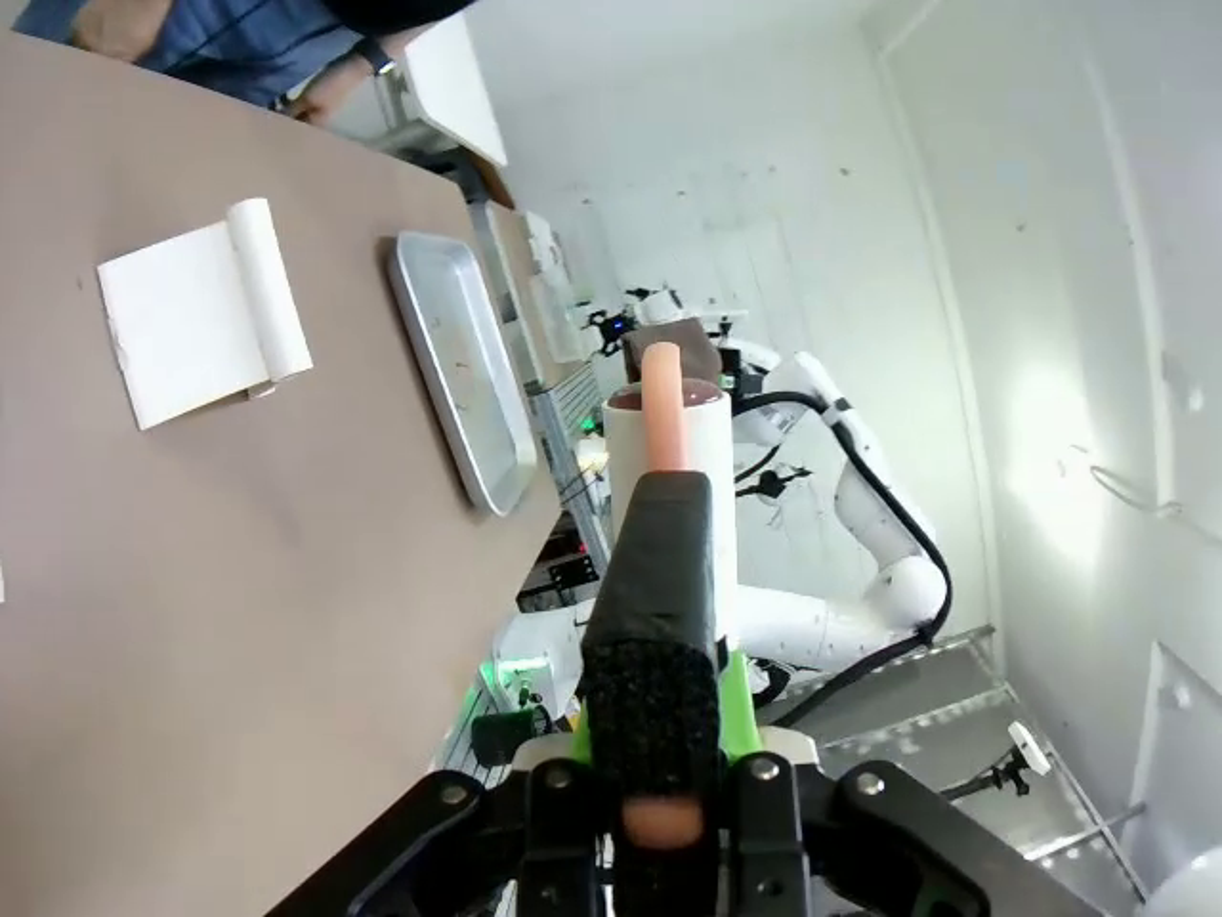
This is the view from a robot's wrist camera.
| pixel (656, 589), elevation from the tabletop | 290 mm |
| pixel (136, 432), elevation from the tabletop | 0 mm |
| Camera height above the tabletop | 305 mm |
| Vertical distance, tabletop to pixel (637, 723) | 284 mm |
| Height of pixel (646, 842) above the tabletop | 280 mm |
